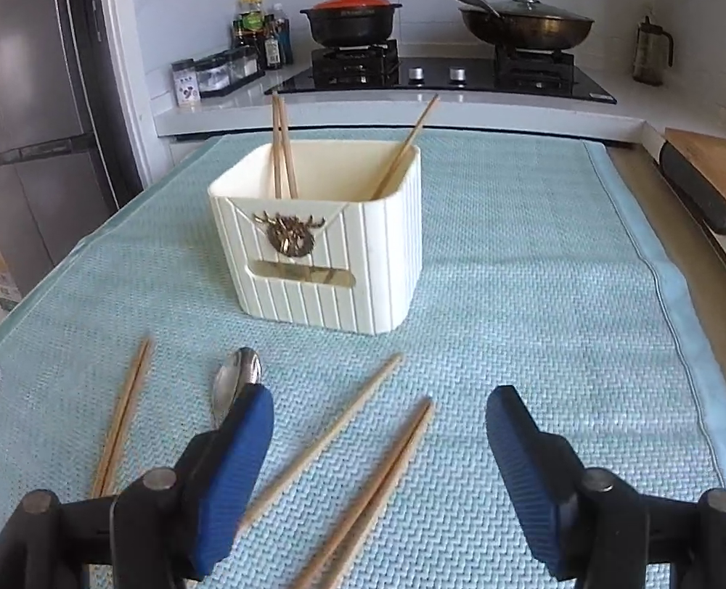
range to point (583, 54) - 42 inches
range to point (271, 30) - 46 inches
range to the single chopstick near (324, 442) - 11 inches
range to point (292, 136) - 32 inches
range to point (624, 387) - 12 inches
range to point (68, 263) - 21 inches
